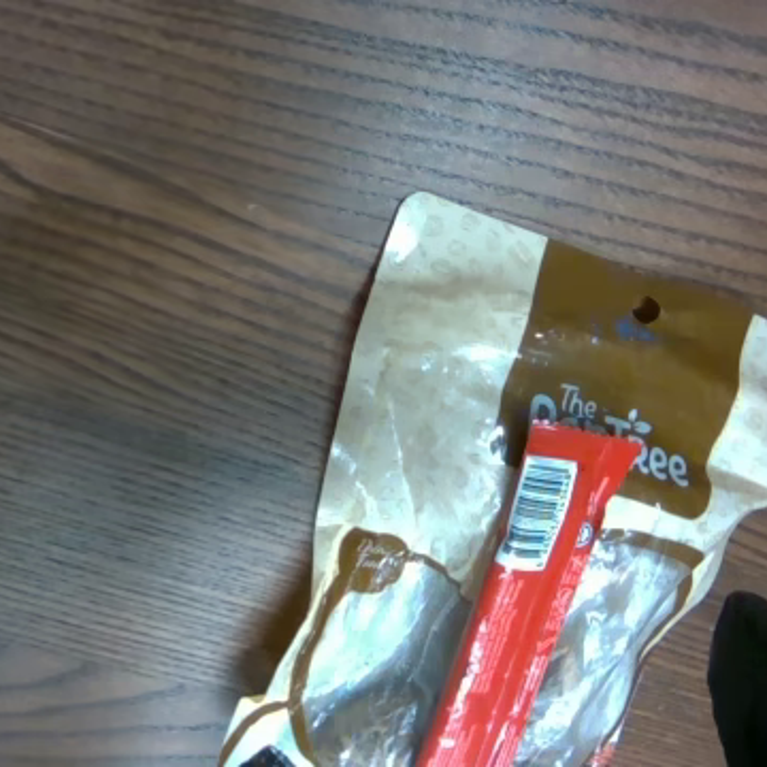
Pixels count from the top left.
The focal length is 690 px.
- Suppose the gripper picks items starting from the bottom of the frame and working up. Which of the brown-and-white snack pouch or the barcode does it pick second? Return JSON.
- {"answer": "the brown-and-white snack pouch"}
- To approach the barcode from its side facing away from the gripper, should you come in from the right or left, in the camera's view? Return JSON.
- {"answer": "right"}
